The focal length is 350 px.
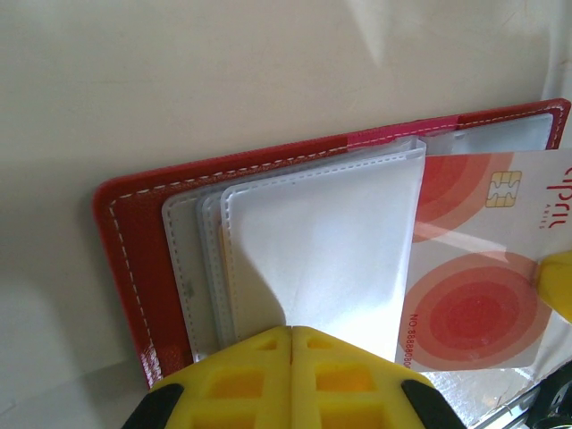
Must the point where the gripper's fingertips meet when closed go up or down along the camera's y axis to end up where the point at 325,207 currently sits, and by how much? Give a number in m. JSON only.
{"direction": "up", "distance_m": 0.036}

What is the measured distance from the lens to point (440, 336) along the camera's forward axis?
12.6cm

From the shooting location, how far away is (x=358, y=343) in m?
0.110

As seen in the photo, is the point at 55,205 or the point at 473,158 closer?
the point at 55,205

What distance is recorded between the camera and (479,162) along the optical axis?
0.324 ft

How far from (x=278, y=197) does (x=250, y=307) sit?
27 millimetres

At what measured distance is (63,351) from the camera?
0.243 feet

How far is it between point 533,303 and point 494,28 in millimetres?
92

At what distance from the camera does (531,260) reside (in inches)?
4.47

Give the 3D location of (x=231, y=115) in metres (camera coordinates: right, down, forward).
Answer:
(-0.011, -0.021, 0.073)

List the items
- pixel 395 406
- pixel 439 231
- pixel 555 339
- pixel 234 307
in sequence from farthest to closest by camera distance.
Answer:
1. pixel 555 339
2. pixel 439 231
3. pixel 234 307
4. pixel 395 406

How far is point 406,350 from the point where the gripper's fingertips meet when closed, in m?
0.054

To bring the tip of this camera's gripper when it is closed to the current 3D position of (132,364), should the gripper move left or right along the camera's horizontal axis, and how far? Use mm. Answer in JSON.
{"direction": "left", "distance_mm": 38}

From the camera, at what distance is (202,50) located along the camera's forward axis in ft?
0.217

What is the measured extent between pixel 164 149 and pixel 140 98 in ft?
0.034

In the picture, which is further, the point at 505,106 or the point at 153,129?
the point at 505,106

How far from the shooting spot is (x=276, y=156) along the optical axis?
8.0 cm

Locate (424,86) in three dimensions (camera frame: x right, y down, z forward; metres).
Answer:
(0.038, -0.036, 0.097)

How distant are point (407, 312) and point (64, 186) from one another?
105 millimetres

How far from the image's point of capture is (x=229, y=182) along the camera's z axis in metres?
0.074

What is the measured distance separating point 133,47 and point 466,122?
95 mm

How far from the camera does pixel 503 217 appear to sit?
0.107m

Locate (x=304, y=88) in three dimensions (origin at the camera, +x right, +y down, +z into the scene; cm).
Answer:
(0.4, -2.8, 7.9)

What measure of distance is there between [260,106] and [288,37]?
1.5cm

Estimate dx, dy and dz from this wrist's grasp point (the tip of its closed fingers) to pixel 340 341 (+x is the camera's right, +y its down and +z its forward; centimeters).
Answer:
(1.1, -0.6, -1.4)

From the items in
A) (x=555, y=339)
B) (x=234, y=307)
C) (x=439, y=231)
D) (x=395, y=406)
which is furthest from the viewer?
(x=555, y=339)
